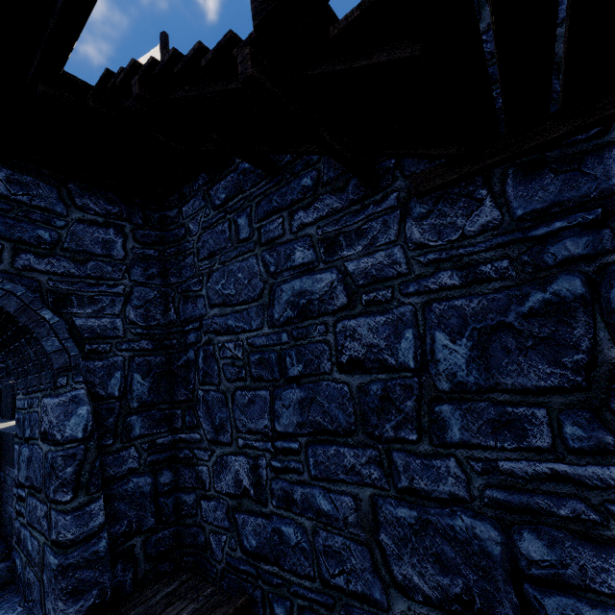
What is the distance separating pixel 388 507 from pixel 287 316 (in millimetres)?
2197

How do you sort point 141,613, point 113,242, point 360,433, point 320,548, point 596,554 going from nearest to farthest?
point 596,554, point 360,433, point 320,548, point 141,613, point 113,242

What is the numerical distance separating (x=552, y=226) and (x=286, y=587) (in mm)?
4499

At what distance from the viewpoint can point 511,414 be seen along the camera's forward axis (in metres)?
2.33

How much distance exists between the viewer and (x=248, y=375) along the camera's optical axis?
4094mm

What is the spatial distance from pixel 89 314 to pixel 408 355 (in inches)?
172

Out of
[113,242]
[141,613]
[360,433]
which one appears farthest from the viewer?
[113,242]

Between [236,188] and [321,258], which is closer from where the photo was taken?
[321,258]

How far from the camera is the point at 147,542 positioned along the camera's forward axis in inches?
174

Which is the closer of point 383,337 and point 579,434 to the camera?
point 579,434

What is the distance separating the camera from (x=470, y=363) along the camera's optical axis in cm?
252

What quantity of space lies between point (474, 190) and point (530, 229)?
1.78 ft

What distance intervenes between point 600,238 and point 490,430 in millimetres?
1568

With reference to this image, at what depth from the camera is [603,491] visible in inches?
79.1

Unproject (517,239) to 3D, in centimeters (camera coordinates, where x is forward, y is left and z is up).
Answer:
(237, -162, 52)

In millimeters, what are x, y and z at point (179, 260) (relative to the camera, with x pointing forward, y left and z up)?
(5270, 2198, 799)

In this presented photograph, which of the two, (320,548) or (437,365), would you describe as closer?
(437,365)

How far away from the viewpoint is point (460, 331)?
2.57 meters

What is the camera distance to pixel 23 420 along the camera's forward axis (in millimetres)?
4699

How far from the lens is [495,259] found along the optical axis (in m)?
2.45

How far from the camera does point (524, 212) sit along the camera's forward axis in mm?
2350

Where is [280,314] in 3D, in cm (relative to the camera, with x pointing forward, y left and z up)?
(381, 34, -9)

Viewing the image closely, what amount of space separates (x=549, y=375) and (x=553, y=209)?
121 cm
